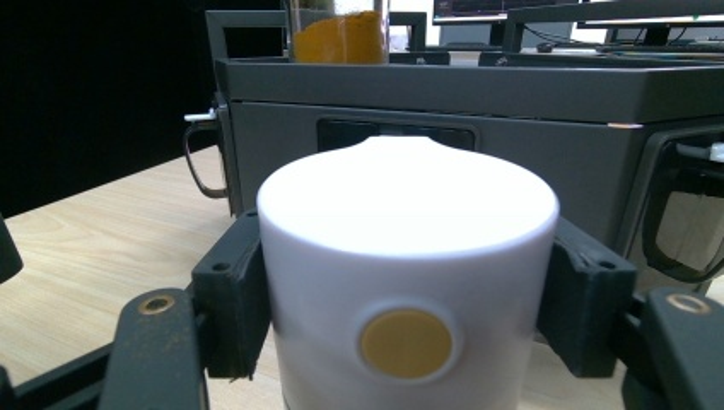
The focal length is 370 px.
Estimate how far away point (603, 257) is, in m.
0.07
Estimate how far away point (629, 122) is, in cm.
13.7
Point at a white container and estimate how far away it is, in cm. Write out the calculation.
Location: (408, 222)
Edge pixels: (268, 273), (543, 273)
Size in the image = 543 - 268 = 275 px
Actual size: about 5.2 cm
Distance from the camera = focal length * actual size / size in the image = 370 * 5.2 / 275 = 7.0 cm
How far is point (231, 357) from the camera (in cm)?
7.3
